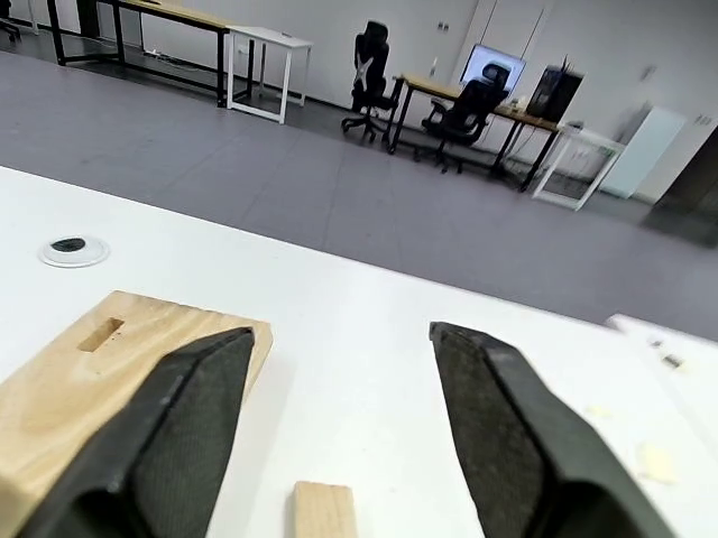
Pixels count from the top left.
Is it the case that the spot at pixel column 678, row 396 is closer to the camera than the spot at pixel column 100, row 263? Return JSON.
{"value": false}

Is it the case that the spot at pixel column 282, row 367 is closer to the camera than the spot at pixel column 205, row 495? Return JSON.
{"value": false}

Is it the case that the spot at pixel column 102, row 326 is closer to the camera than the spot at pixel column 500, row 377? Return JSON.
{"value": false}

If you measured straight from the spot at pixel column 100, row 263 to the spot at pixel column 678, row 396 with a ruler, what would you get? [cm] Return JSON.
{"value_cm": 66.3}

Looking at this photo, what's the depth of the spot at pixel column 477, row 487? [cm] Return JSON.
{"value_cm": 7.3}

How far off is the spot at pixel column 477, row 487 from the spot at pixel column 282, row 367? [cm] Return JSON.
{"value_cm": 24.2}

